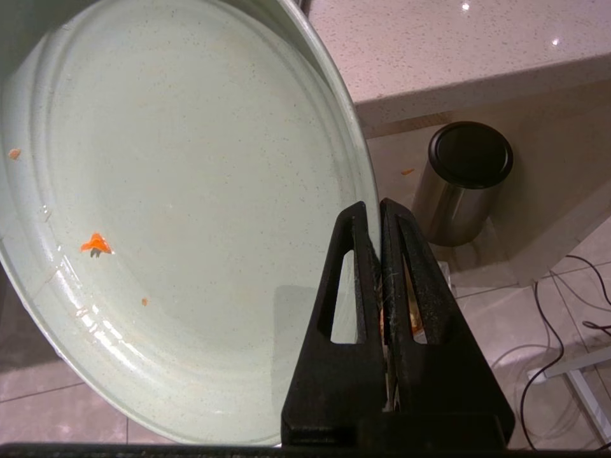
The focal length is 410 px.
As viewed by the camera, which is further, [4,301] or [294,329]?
[4,301]

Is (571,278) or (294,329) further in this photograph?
(571,278)

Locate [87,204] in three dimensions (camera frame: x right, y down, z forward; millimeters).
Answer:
(-104, -12, 205)

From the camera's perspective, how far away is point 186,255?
0.634ft

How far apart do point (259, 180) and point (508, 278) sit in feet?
3.849

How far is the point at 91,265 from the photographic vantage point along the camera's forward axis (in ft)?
0.695

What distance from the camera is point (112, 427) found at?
1105 millimetres

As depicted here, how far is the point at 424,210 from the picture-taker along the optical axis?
1.141 m

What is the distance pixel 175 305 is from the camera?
20.3cm

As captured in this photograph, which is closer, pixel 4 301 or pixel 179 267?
pixel 179 267

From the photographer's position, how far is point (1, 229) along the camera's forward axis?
7.97 inches

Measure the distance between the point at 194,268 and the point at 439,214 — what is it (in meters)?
1.001

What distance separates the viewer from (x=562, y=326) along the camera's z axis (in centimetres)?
107.4

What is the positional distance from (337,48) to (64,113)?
304 mm

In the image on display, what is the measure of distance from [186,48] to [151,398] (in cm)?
15.4

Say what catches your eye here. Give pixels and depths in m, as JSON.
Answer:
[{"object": "small orange carrot fragment", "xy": [97, 243], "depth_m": 0.210}]

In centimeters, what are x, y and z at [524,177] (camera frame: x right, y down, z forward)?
(55.1, -13.1, 98.8)

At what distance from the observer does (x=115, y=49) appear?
0.170 metres
